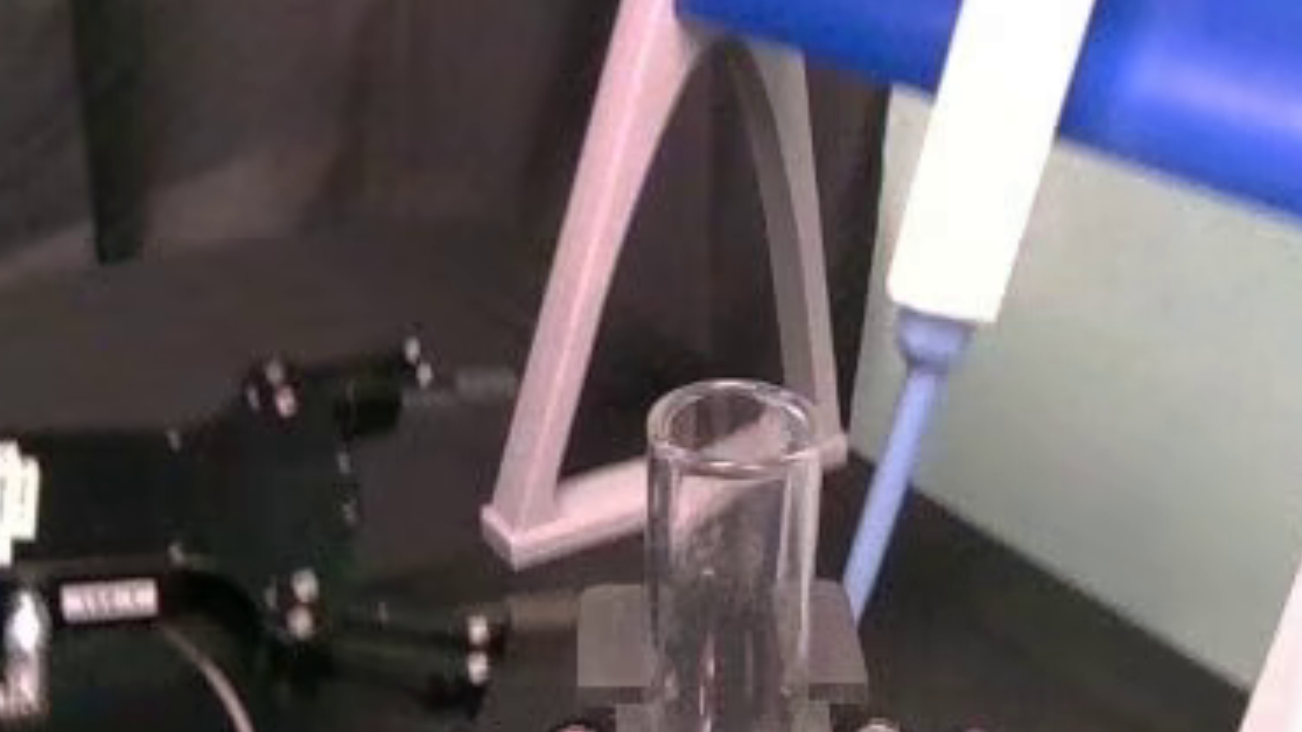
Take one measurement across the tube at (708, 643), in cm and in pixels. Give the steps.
Real size ≈ 1.6 cm
Opposite edges: (654, 643), (808, 645)
Size in pixels = √((808 - 654)² + (645 - 643)²) = 154 px
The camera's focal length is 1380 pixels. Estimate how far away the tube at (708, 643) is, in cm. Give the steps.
Depth = focal length × real size / size in pixels = 1380 × 1.6 / 154 = 14.3 cm
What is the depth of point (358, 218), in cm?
84.0
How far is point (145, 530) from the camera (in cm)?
32.7
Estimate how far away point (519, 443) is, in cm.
52.3
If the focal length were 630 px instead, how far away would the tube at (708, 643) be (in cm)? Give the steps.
Depth = focal length × real size / size in pixels = 630 × 1.6 / 154 = 6.5 cm
